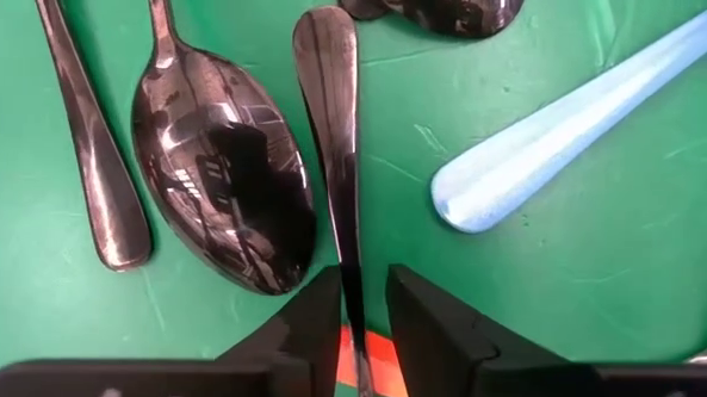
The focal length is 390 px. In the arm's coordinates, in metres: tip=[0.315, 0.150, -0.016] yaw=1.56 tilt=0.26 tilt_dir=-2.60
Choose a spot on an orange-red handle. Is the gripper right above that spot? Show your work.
Orange-red handle: at (388, 368)
Spot straight below the gripper: (369, 281)
Gap right in the picture ≈ 0.006 m
Gap up in the picture ≈ -0.019 m
Picture right, in the arm's axes = (cos(yaw), sin(yaw)) = (cos(1.56), sin(1.56)) = (0.011, 1.000)
Picture up, in the arm's axes = (-sin(yaw), cos(yaw)) = (-1.000, 0.011)
Move = gap right · picture right + gap up · picture up = 0.006 · (0.011, 1.000) + (-0.019) · (-1.000, 0.011) = (0.019, 0.006) m
Goal = tip + move = (0.315, 0.150) + (0.019, 0.006) = (0.334, 0.156) m
Distance to move = √(0.019² + 0.006²) = 0.01992 m
Lined up (within 0.02 m)? 0.01992 < 0.02, so yes
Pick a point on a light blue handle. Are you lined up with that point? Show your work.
Light blue handle: at (554, 131)
Spot straight below the gripper: (369, 281)
Gap right in the picture ≈ 0.042 m
Gap up in the picture ≈ 0.040 m
Picture right, in the arm's axes = (cos(yaw), sin(yaw)) = (cos(1.56), sin(1.56)) = (0.011, 1.000)
Picture up, in the arm's axes = (-sin(yaw), cos(yaw)) = (-1.000, 0.011)
Move = gap right · picture right + gap up · picture up = 0.042 · (0.011, 1.000) + 0.040 · (-1.000, 0.011) = (-0.040, 0.042) m
Goal = tip + move = (0.315, 0.150) + (-0.040, 0.042) = (0.275, 0.192) m
Distance to move = √((-0.040)² + 0.042²) = 0.058 m
Lined up (within 0.02 m)? 0.058 ≥ 0.02, so no
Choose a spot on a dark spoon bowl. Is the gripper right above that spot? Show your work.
Dark spoon bowl: at (223, 179)
Spot straight below the gripper: (369, 281)
Gap right in the picture ≈ -0.028 m
Gap up in the picture ≈ 0.030 m
Picture right, in the arm's axes = (cos(yaw), sin(yaw)) = (cos(1.56), sin(1.56)) = (0.011, 1.000)
Picture up, in the arm's axes = (-sin(yaw), cos(yaw)) = (-1.000, 0.011)
Move = gap right · picture right + gap up · picture up = -0.028 · (0.011, 1.000) + 0.030 · (-1.000, 0.011) = (-0.030, -0.028) m
Goal = tip + move = (0.315, 0.150) + (-0.030, -0.028) = (0.285, 0.122) m
Distance to move = √((-0.030)² + (-0.028)²) = 0.041 m
Lined up (within 0.02 m)? 0.041 ≥ 0.02, so no
